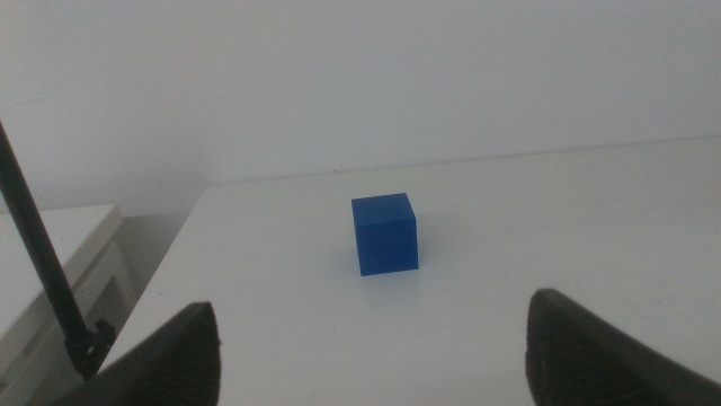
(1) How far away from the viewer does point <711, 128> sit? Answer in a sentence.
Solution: I'd say 63.6 cm.
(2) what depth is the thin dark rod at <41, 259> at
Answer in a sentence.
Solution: The camera is 41.0 cm from the thin dark rod at <41, 259>.
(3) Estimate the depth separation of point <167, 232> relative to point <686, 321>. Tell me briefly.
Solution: Close to 32.1 cm.
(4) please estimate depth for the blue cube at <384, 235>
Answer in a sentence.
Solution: The depth is 41.9 cm.
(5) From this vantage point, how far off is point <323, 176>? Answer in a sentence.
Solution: It's roughly 64.4 cm from the lens.
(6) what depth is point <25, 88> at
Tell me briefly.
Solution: Depth: 58.5 cm.
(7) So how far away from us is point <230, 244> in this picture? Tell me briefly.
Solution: Depth: 51.7 cm.
